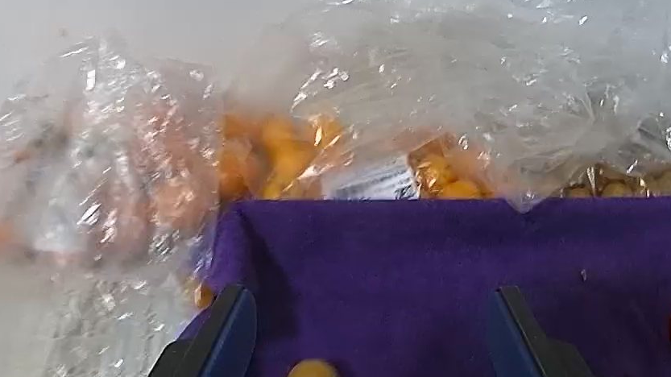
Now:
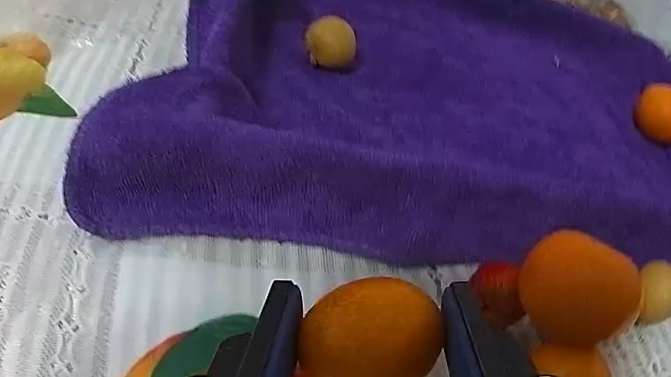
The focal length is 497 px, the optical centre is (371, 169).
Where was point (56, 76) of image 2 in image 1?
out of view
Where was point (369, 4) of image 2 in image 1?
[362, 275]
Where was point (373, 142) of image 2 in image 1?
out of view
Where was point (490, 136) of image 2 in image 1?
out of view
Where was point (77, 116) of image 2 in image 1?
out of view
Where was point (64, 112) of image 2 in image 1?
out of view
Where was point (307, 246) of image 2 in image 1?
out of view
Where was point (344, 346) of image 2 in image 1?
out of view
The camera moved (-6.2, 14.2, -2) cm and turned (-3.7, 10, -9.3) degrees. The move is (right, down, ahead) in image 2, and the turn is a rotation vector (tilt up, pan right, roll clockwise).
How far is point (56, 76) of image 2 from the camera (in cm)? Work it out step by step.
Same point in image 1: out of view, so can't triangulate
Estimated depth ≈ 18.7 cm
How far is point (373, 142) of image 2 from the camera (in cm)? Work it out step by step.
Same point in image 1: out of view, so can't triangulate
Estimated depth ≈ 20.8 cm
